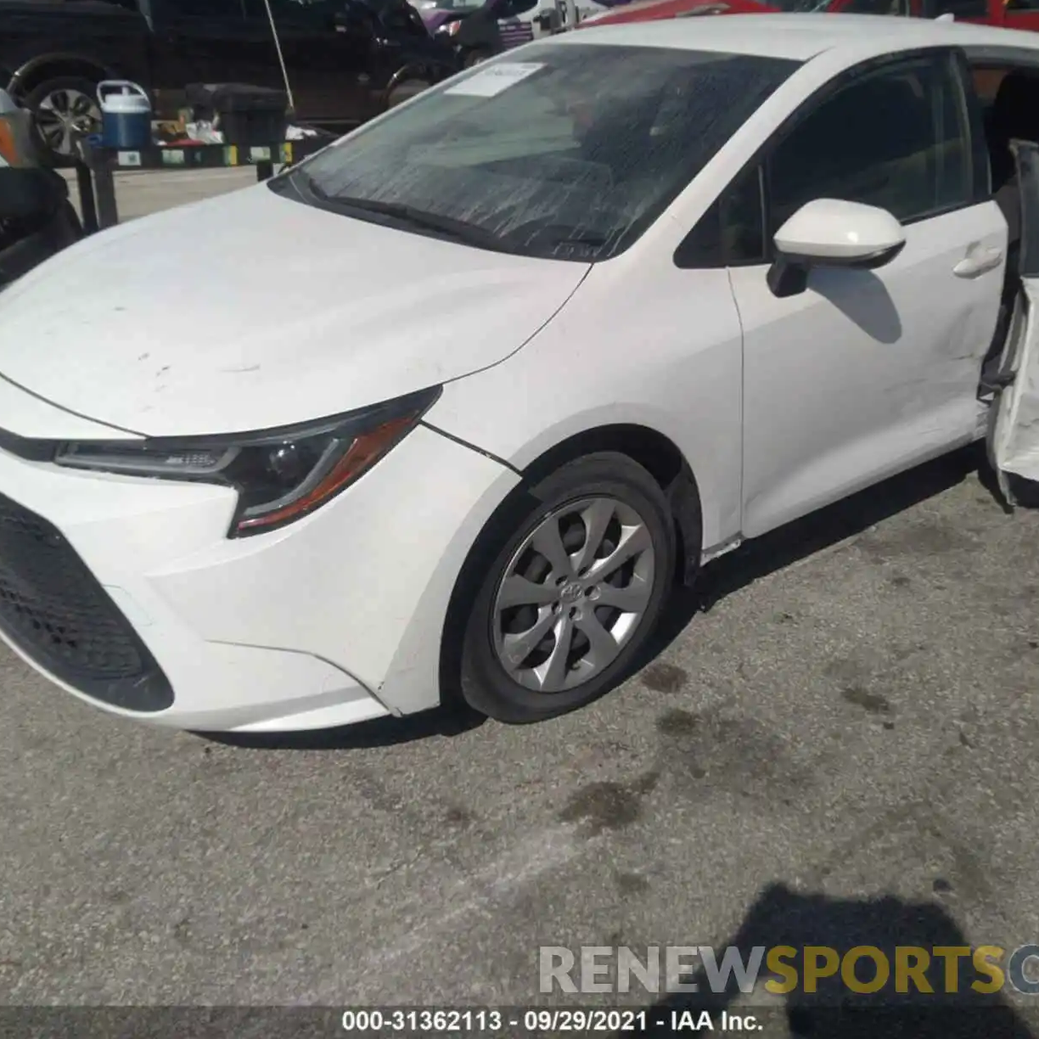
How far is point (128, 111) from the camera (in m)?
6.020
